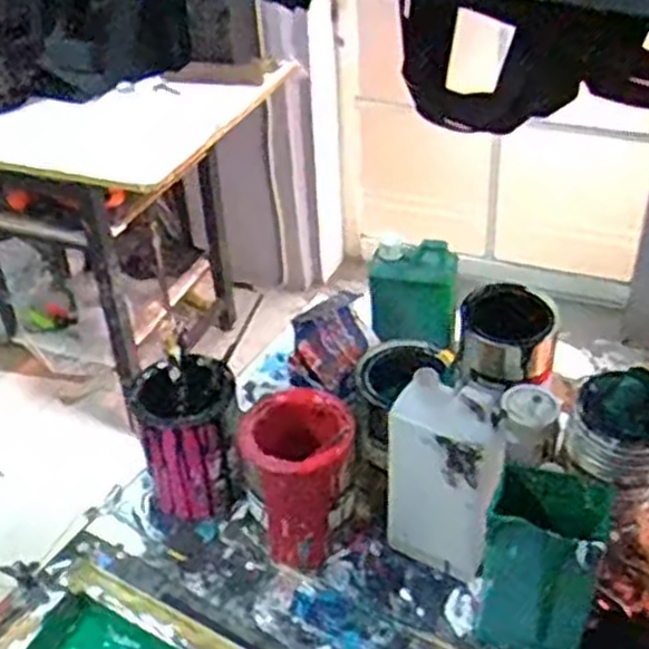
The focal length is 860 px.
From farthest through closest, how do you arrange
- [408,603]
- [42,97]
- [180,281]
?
1. [180,281]
2. [42,97]
3. [408,603]

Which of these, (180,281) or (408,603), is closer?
(408,603)

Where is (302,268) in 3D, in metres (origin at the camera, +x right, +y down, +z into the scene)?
(-0.069, -0.182, 2.768)

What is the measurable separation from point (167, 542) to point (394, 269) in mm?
386

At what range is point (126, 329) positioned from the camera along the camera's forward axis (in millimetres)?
2147

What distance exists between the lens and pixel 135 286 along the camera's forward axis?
2217mm

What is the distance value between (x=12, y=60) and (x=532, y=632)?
5.854 feet

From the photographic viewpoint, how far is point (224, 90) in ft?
7.03

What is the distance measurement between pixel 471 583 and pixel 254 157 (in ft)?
5.99

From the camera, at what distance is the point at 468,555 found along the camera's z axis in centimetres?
82.8

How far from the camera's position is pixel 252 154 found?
2469mm

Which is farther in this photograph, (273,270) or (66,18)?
(273,270)

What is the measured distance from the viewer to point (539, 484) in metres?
0.70

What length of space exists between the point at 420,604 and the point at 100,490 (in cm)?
167.9

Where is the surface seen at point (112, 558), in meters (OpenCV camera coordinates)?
(-0.227, 0.250, 0.929)

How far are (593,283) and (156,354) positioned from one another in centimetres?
126.3

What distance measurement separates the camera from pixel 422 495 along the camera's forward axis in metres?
0.81

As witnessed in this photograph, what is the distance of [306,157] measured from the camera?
2.57 meters

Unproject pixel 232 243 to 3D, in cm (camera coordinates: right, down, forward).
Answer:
(-27.6, -24.4, 258.8)

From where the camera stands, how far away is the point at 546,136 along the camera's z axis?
2.48 meters

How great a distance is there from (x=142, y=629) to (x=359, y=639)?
0.684 ft

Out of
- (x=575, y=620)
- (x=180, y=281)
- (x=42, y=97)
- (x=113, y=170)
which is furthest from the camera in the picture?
(x=180, y=281)

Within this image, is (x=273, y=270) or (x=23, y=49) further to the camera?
(x=273, y=270)
